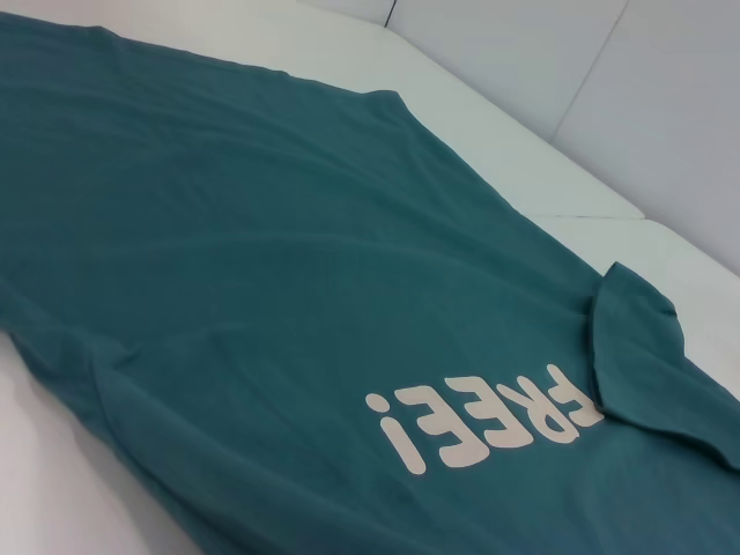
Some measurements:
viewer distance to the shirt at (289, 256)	44.5 centimeters
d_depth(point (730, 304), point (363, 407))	38.4 centimeters
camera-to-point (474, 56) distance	111.3 centimeters
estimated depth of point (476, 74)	111.1 centimeters
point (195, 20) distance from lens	80.4 centimeters
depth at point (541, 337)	49.3 centimeters
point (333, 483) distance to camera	30.0 centimeters
